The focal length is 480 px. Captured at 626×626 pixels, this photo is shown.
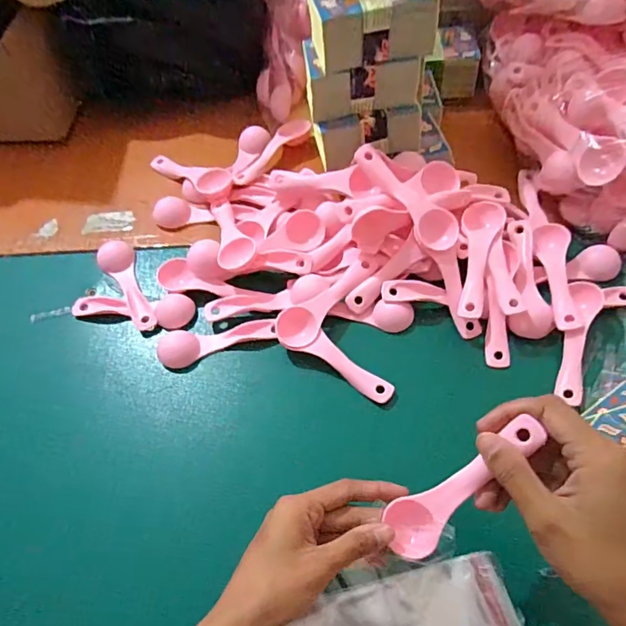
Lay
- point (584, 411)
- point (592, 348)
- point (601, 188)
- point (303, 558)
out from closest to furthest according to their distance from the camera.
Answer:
1. point (303, 558)
2. point (584, 411)
3. point (592, 348)
4. point (601, 188)

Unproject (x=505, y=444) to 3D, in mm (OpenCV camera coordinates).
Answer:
(103, 71, 244)

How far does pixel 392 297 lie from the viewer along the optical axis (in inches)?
16.87

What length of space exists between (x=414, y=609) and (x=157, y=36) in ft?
1.954

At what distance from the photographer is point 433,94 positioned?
54.6 centimetres

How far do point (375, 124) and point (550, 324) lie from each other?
238 mm

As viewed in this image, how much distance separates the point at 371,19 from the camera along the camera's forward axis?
1.355 feet

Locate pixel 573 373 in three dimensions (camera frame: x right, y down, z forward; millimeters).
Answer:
(215, 53, 386)

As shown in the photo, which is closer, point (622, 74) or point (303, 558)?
point (303, 558)

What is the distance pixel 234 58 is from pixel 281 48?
0.174 feet

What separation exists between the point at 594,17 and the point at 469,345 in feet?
1.053

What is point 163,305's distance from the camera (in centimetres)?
45.1

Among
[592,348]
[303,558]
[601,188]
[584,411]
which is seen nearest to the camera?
[303,558]

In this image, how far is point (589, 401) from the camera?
375 mm

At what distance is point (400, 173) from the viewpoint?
0.449m

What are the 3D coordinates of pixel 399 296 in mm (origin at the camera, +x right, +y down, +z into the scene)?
(77, -10, 429)

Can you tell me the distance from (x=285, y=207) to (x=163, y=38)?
23.0cm

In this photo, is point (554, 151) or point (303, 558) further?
point (554, 151)

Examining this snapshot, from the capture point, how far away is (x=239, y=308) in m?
0.442

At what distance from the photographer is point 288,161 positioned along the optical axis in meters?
0.563

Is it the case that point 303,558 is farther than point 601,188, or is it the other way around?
point 601,188

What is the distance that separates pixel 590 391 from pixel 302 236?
11.11 inches

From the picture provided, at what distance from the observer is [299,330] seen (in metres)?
0.417
